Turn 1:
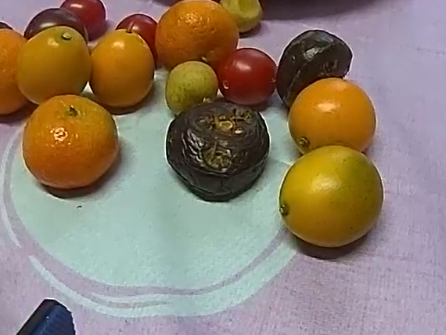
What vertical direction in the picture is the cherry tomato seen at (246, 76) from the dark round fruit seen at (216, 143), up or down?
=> up
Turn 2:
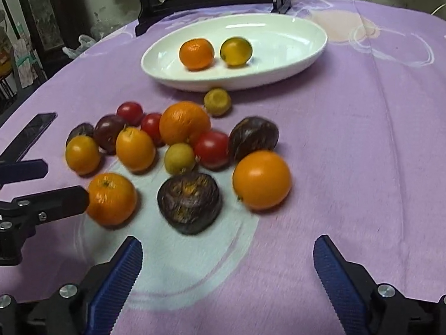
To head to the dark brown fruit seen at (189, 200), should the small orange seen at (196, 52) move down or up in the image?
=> down
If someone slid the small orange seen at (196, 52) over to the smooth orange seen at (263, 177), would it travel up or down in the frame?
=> down
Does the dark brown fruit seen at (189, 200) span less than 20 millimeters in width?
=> no
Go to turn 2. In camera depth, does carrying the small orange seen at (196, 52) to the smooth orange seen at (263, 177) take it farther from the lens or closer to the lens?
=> closer
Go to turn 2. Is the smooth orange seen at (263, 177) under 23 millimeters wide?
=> no
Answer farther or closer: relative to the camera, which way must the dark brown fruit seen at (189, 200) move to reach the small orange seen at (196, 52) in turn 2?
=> farther
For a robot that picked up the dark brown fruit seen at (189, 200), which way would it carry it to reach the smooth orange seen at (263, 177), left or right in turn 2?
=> right
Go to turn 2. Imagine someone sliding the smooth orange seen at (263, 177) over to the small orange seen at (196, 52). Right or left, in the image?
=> left
